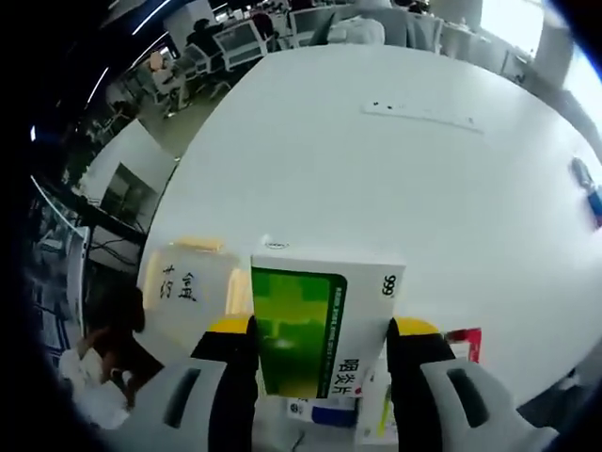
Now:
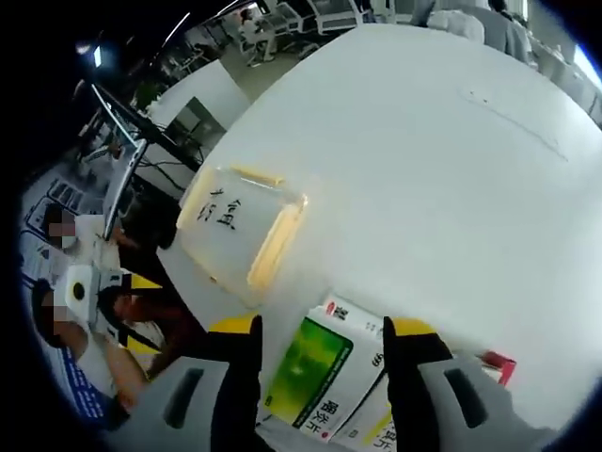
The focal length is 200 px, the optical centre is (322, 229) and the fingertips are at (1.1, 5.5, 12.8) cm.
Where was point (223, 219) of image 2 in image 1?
[183, 294]
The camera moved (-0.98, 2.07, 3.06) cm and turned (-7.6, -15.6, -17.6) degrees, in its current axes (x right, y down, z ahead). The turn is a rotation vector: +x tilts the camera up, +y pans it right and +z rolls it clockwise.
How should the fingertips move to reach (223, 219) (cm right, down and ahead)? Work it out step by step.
In image 1: (183, 294)
Lens distortion: too large to triangulate
Depth ≈ 28.7 cm
Right of the camera ≈ -15.6 cm
Down from the camera ≈ -1.5 cm
Offset = (right, down, depth) − fingertips = (-15.6, -1.5, 28.7) − (1.1, 5.5, 12.8) = (-16.7, -7.0, 15.9) cm
Between the fingers? no
